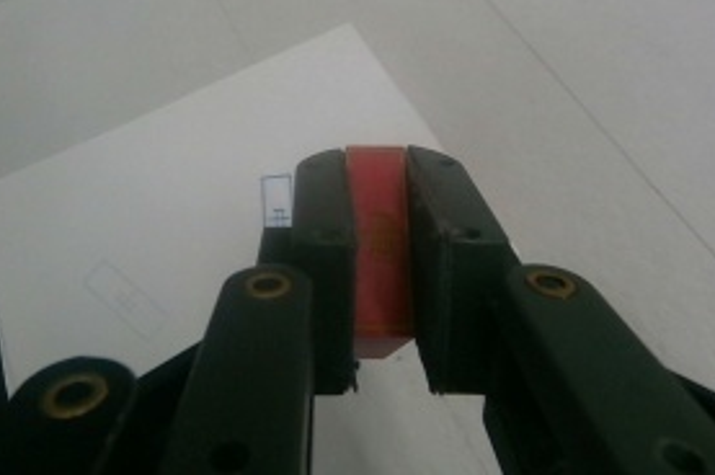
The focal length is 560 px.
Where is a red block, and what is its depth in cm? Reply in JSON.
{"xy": [375, 163], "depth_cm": 11.0}
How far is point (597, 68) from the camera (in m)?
0.196
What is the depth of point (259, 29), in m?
0.216
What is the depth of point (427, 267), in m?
0.085
